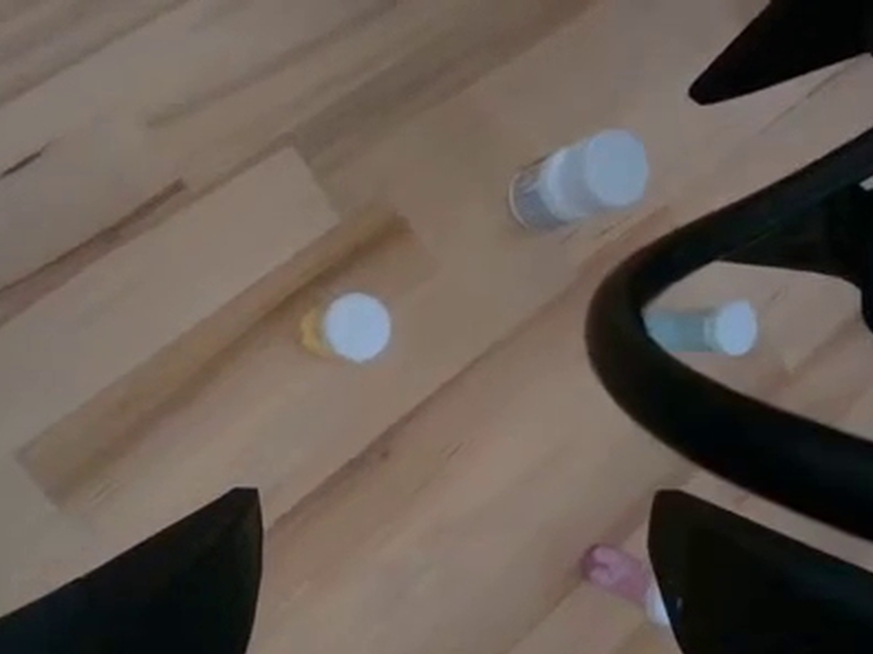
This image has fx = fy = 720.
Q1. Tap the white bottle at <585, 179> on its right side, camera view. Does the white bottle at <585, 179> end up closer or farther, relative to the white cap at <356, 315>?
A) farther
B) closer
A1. B) closer

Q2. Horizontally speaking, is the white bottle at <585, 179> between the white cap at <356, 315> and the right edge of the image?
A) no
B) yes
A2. B) yes

